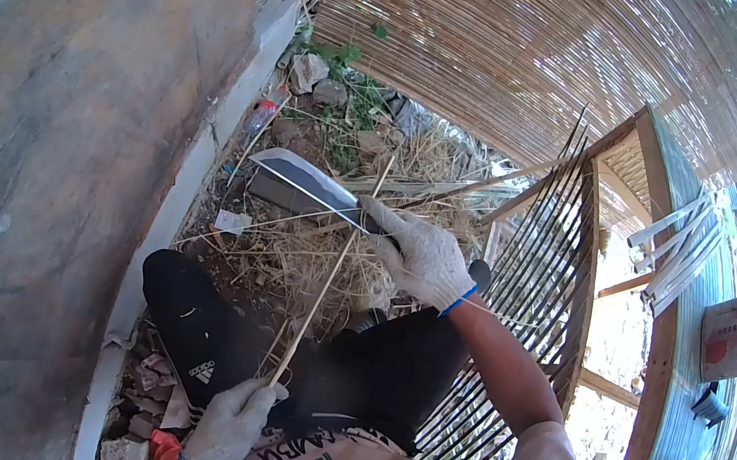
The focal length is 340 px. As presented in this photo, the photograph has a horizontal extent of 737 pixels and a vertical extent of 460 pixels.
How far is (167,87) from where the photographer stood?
0.496 meters

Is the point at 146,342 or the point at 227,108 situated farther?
the point at 227,108

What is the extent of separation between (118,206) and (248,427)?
438 millimetres

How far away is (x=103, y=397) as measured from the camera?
55.0cm

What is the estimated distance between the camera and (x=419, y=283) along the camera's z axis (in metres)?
0.419

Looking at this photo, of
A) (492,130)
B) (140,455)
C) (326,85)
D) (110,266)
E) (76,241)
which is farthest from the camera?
(492,130)

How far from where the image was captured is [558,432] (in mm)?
301

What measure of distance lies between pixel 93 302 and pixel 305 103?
0.939 meters

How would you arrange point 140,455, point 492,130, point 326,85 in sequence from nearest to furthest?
point 140,455 → point 326,85 → point 492,130

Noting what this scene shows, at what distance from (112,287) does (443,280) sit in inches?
24.01

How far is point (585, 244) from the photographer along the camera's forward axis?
675 mm

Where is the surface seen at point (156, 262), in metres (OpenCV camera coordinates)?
(-0.358, 0.058, 0.493)

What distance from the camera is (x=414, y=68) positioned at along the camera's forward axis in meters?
1.160

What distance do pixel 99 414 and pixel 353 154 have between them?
1133 millimetres

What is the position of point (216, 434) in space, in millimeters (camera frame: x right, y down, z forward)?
(-154, 224, 288)

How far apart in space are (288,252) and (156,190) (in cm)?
45.0

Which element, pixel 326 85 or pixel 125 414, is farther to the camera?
pixel 326 85

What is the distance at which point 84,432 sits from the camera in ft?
1.484

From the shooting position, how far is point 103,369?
53.3 cm

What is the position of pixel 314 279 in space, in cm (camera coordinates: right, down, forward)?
(-15.5, 14.6, 97.0)

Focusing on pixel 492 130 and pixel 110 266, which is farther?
pixel 492 130

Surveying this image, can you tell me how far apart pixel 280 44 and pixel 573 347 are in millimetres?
1228

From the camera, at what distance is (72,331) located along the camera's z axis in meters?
0.390
